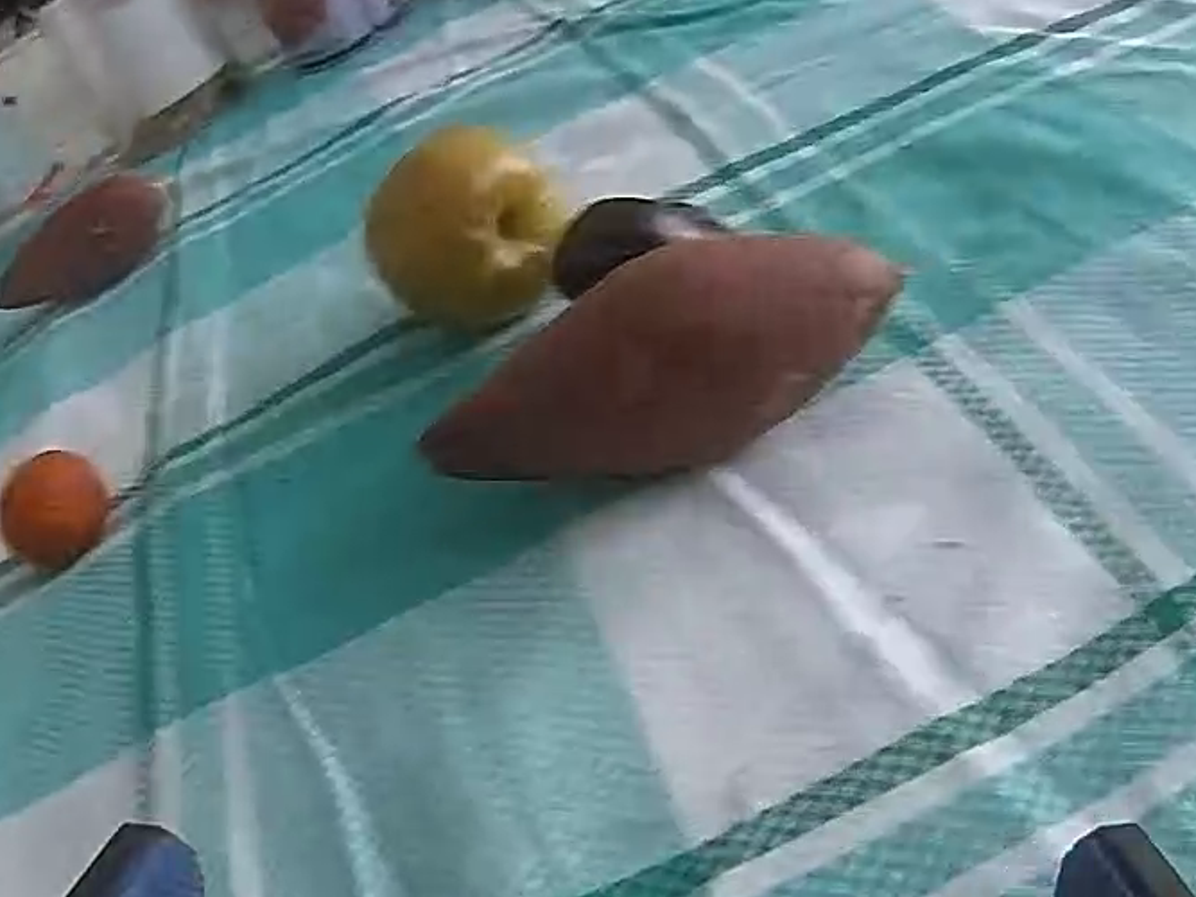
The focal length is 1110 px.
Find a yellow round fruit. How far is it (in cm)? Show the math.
Pixel: (461, 219)
Opposite edges: (395, 293), (540, 168)
Size in the image = √((540 − 395)² + (293 − 168)²) = 191 px
Physical size ≈ 4.6 cm
Depth = focal length × physical size / size in the image = 1110 × 4.6 / 191 = 26.7 cm
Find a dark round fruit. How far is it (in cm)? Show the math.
Pixel: (610, 235)
Opposite edges: (551, 264), (691, 205)
Size in the image = √((691 − 551)² + (264 − 205)²) = 152 px
Physical size ≈ 3.2 cm
Depth = focal length × physical size / size in the image = 1110 × 3.2 / 152 = 23.4 cm
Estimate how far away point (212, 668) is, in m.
0.221
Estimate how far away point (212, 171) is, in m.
0.445
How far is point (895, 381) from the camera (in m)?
0.207
